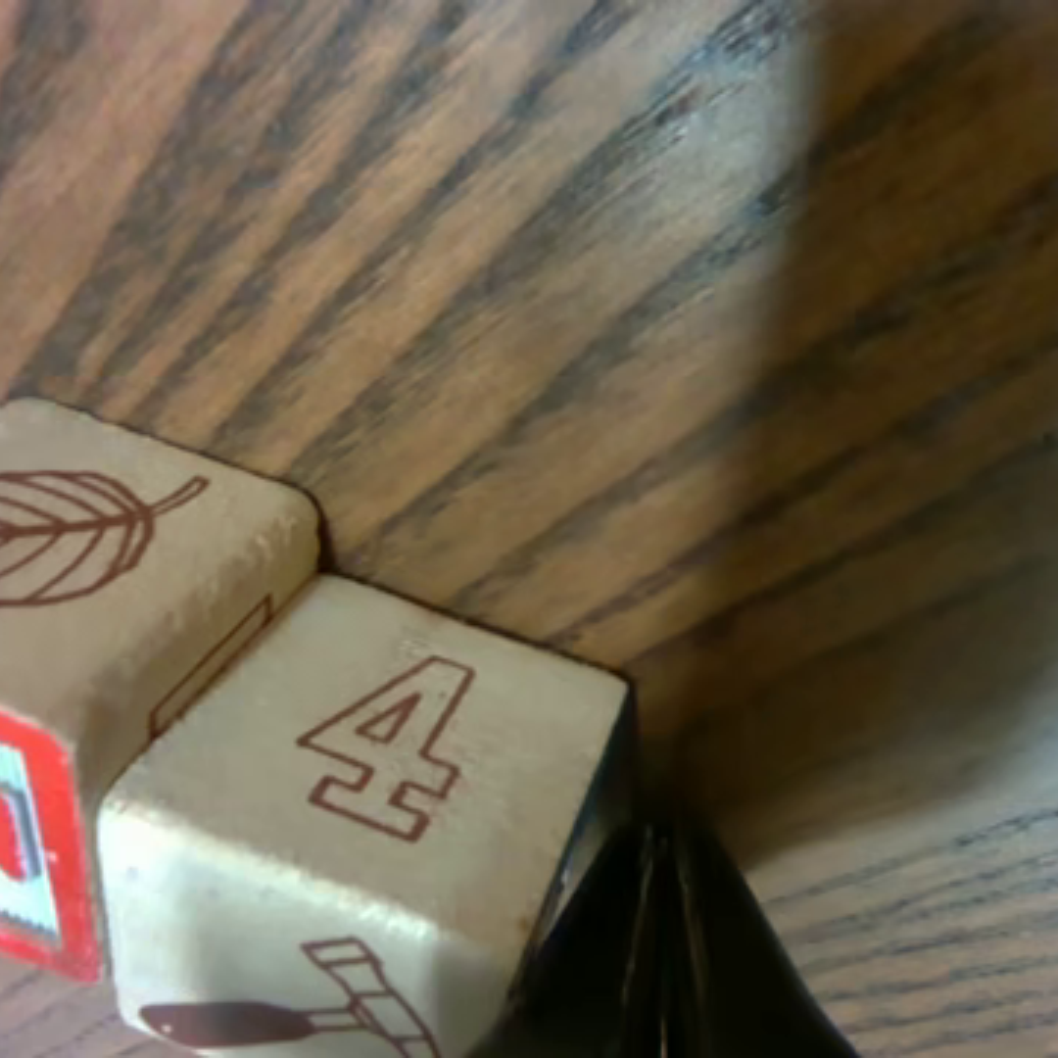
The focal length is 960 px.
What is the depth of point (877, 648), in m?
0.079
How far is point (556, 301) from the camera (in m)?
0.070
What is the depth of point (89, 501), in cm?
7.5
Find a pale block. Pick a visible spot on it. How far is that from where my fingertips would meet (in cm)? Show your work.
Where the fingertips would meet: at (656, 875), depth ≈ 9.5 cm
Pale block: at (345, 821), depth ≈ 6.5 cm
Ahead = object depth - fingertip depth = 6.5 - 9.5 = -3.0 cm
Right of the fingertips ≈ -2.1 cm
Down from the fingertips ≈ -1.5 cm
Distance = √(ahead² + right² + down²) = √((-3.0)² + (-2.1)² + (-1.5)²) = 4.0 cm
